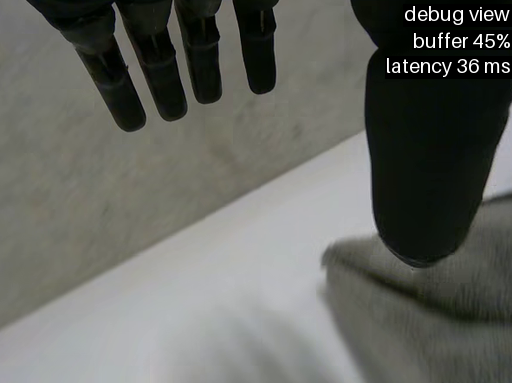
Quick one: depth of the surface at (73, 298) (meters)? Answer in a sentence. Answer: In this image, the depth of the surface at (73, 298) is roughly 0.547m.
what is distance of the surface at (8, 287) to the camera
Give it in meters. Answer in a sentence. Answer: In camera coordinates, the surface at (8, 287) has a depth of 0.561m.
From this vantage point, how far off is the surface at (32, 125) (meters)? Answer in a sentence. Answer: The estimated depth of the surface at (32, 125) from the camera is 0.556m.
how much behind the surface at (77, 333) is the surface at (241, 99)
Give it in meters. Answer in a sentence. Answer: Behind the surface at (77, 333), at a greater camera distance, sits the surface at (241, 99), by 0.278m.
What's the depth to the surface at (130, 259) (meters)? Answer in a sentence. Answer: The camera depth at the surface at (130, 259) is 0.613m.
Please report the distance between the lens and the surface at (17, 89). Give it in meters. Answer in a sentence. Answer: The surface at (17, 89) has a depth from the camera of 0.545m.
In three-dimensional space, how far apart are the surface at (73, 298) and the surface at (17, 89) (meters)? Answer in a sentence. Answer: A string stretched from the surface at (73, 298) to the surface at (17, 89) would measure 0.348m.
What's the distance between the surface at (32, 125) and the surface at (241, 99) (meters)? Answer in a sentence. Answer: The segment joining the surface at (32, 125) and the surface at (241, 99) has a length of 0.373m.
